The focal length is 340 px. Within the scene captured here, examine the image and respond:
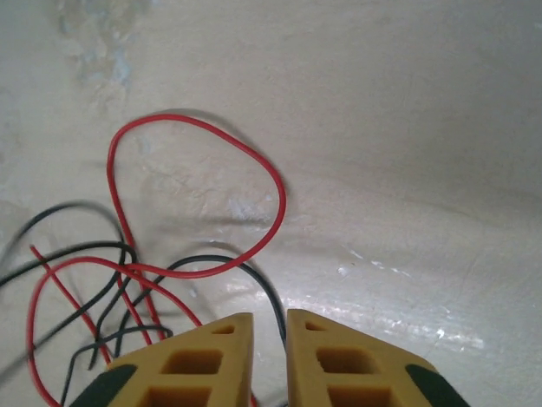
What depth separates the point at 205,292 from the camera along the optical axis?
19.3 cm

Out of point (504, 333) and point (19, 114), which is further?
point (19, 114)

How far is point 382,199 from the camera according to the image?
146 mm

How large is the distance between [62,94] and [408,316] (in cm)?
23.6

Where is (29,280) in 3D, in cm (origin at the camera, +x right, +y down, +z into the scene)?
(-18.8, 6.0, 26.2)

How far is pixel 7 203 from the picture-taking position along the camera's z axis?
0.258 meters

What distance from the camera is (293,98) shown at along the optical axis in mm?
155

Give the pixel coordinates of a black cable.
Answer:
[220, 260]

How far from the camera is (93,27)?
195 millimetres

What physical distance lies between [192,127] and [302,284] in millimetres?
98

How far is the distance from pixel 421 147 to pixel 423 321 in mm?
74

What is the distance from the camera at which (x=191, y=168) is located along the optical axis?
18.3cm

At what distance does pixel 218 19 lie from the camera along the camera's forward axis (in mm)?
163

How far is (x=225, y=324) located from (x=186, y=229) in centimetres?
11.7

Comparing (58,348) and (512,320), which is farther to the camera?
(58,348)

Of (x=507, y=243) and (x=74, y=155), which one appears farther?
(x=74, y=155)

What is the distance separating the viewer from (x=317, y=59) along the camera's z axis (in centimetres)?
14.7

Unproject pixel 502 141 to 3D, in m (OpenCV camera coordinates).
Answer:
(0.085, -0.023, 0.125)
